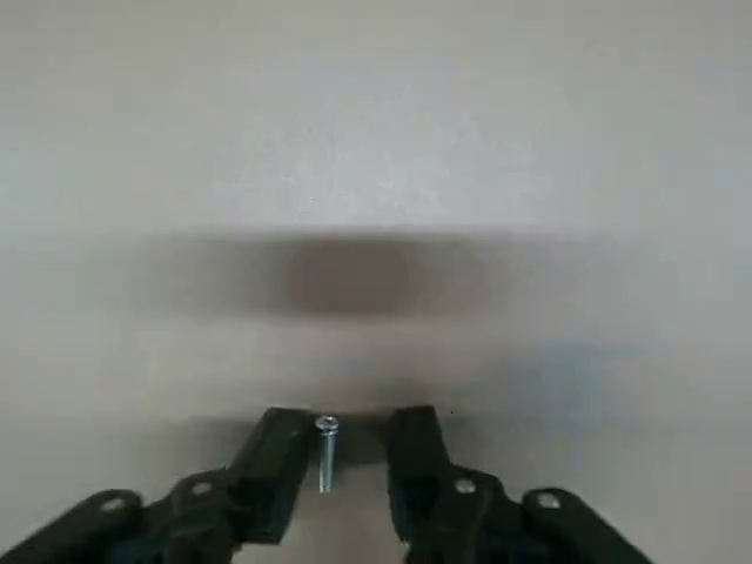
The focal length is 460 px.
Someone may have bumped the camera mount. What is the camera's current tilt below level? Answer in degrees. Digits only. 84
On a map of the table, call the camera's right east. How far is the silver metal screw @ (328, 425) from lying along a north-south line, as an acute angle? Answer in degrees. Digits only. 6
